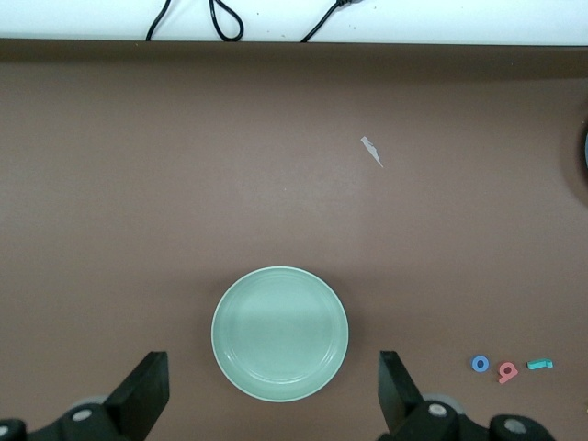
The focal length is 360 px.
<question>How far is the green plate at (280,333) from where the picture was taken?</question>
<answer>53.8 cm</answer>
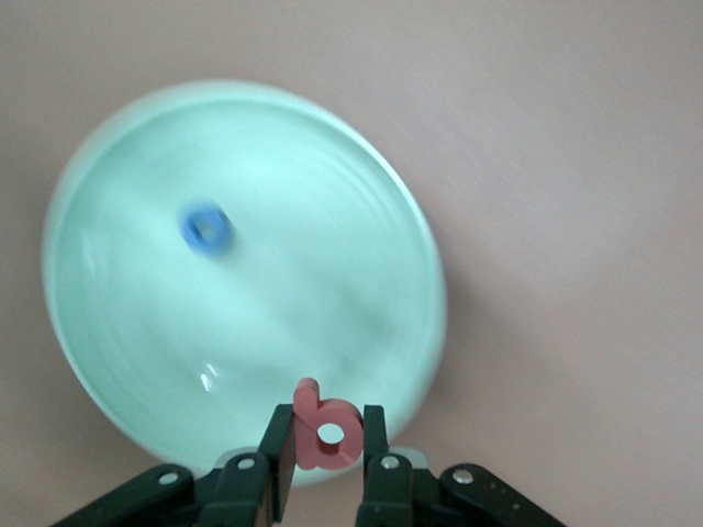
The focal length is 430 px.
<question>How far is point (164,484) from where the picture was taken?</question>
<answer>10.5 cm</answer>
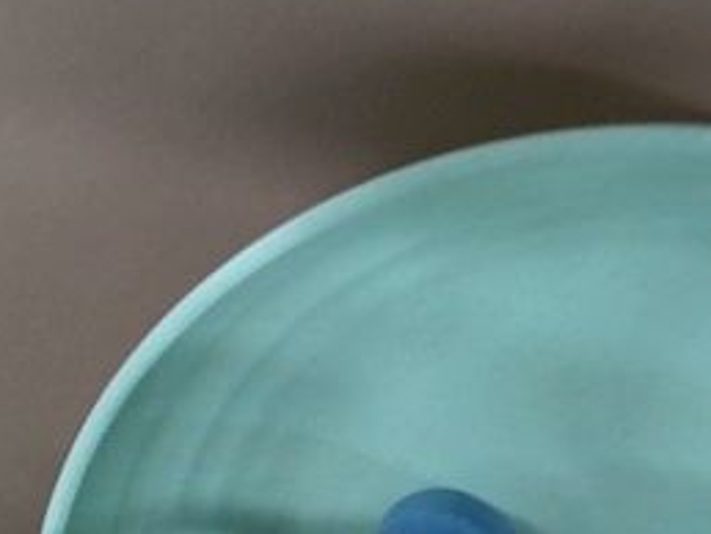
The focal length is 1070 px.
<question>How far is point (287,430) from where the picture was taken?</question>
<answer>17.6 cm</answer>
